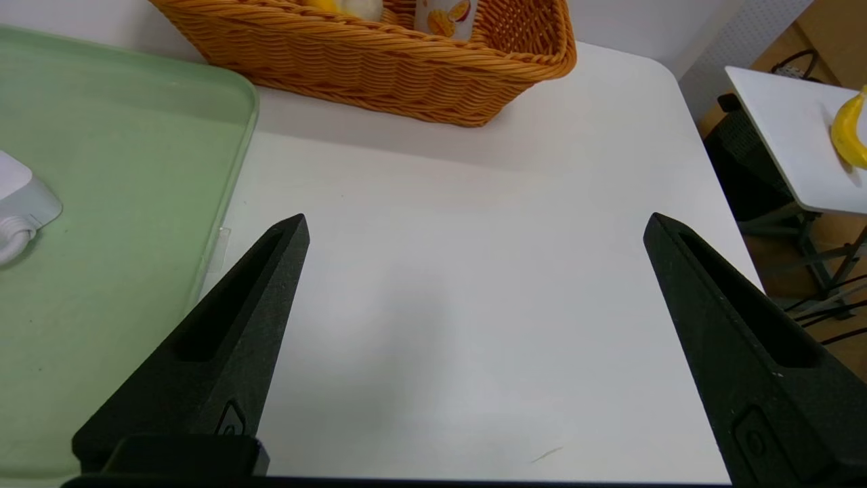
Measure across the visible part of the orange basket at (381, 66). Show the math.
Actual size ~ 25.7 cm
Opposite edges: (210, 63), (575, 63)
Size in the image = 575 - 210 = 365 px
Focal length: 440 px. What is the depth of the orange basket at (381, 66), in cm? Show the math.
Distance from the camera = focal length * actual size / size in the image = 440 * 25.7 / 365 = 31.0 cm
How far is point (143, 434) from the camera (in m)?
0.064
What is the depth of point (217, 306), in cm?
9.1
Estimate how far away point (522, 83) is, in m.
0.297
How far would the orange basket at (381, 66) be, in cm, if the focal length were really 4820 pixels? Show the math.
Distance from the camera = focal length * actual size / size in the image = 4820 * 25.7 / 365 = 339.4 cm
